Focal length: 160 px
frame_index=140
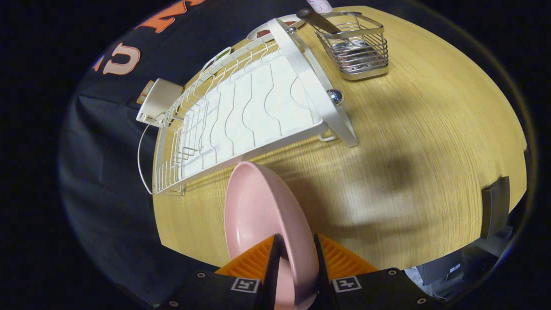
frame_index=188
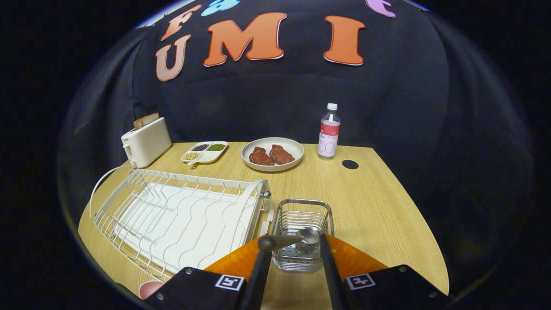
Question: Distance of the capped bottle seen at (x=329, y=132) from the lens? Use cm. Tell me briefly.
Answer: It's roughly 46 centimeters from the lens.

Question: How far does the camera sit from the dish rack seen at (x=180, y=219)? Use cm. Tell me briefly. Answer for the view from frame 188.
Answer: I'd say 27 centimeters.

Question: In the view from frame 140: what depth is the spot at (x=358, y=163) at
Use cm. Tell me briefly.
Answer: Close to 16 centimeters.

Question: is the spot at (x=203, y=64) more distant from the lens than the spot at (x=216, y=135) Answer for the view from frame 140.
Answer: yes

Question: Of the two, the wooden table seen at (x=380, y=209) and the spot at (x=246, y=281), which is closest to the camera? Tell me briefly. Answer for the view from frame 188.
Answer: The spot at (x=246, y=281).

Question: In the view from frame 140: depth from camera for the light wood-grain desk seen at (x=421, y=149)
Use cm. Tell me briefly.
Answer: 12 centimeters or so.

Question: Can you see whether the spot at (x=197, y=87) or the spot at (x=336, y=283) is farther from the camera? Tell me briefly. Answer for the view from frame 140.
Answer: The spot at (x=197, y=87) is farther.

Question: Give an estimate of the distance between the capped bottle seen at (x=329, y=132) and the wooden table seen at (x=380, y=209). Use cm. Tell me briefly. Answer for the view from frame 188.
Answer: Roughly 28 centimeters.

